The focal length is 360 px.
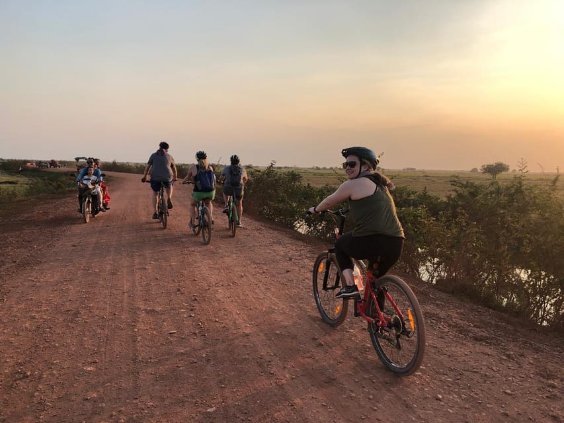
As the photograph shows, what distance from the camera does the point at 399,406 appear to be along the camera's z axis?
10.4 feet

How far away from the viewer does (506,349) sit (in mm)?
4535

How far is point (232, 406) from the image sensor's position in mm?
3105

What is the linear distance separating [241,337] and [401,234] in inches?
88.4

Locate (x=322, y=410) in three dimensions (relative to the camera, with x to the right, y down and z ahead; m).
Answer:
(0.35, 1.69, 3.09)

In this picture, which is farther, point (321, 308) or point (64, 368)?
point (321, 308)

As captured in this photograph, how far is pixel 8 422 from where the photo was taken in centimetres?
289

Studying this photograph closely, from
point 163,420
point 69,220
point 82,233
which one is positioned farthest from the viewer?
point 69,220

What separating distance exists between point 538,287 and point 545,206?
1.79 metres

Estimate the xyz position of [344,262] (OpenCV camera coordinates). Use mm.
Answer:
(717, 577, 4160)

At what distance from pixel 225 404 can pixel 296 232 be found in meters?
9.53

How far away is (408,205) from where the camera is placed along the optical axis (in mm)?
12750

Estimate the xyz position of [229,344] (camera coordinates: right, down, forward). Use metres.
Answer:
(-0.61, 1.53, 4.21)

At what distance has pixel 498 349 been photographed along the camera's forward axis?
4508 millimetres

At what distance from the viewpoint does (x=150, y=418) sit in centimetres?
296

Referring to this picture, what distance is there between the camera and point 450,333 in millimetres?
4891

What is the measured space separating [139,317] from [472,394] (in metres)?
3.97

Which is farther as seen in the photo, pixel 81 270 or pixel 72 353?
pixel 81 270

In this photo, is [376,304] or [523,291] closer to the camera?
[376,304]

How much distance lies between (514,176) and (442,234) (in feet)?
9.81

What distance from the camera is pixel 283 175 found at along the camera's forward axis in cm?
1852

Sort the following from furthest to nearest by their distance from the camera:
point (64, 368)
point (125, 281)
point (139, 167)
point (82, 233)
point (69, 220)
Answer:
point (139, 167) → point (69, 220) → point (82, 233) → point (125, 281) → point (64, 368)

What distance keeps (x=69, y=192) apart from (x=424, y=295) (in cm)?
2147
